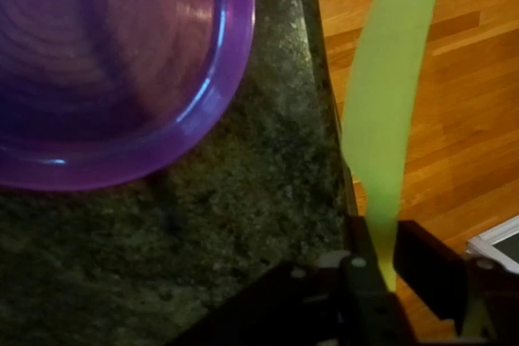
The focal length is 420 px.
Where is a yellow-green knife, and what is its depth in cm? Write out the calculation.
Pixel: (386, 68)
Edge pixels: (342, 131), (407, 140)
Size in the image = sqrt((407 - 342)**2 + (140 - 131)**2) = 66 px
Physical size ~ 2.4 cm
Distance from the camera = focal length * physical size / size in the image = 420 * 2.4 / 66 = 15.3 cm
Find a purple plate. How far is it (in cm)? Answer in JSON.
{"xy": [86, 78], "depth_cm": 22.1}
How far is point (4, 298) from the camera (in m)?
0.255
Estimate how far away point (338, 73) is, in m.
1.141
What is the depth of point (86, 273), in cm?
26.8
